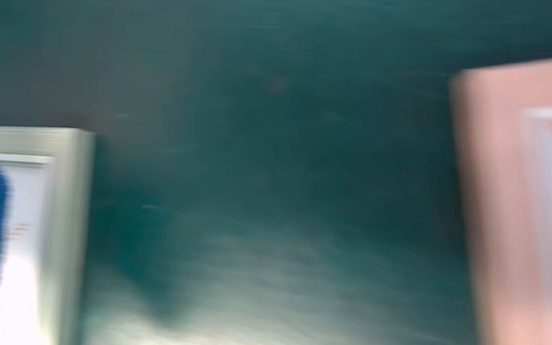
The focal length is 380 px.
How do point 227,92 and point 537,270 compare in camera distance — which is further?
point 227,92

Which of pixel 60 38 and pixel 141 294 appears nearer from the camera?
pixel 141 294

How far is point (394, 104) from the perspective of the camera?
0.732 feet

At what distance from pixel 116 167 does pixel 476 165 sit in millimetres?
190

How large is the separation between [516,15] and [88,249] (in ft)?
0.841

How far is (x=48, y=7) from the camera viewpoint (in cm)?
25.2

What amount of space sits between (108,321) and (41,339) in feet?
0.140

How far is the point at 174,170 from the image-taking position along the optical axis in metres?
0.227

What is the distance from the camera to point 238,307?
0.213m

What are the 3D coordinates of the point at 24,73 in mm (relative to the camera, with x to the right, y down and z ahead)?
(-184, -70, 248)

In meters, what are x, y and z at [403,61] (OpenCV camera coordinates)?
(0.061, -0.053, 0.226)

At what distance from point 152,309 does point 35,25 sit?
21.1 centimetres

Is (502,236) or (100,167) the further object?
(100,167)

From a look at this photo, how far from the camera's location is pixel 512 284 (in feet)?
0.667

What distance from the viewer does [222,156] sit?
226 millimetres

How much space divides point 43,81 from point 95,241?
11.7 centimetres

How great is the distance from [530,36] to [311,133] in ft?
0.343

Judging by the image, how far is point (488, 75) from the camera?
8.40 inches

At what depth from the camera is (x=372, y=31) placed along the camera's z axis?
22.9cm

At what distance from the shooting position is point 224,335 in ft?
0.691

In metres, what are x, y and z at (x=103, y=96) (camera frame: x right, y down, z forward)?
(-0.115, -0.048, 0.239)
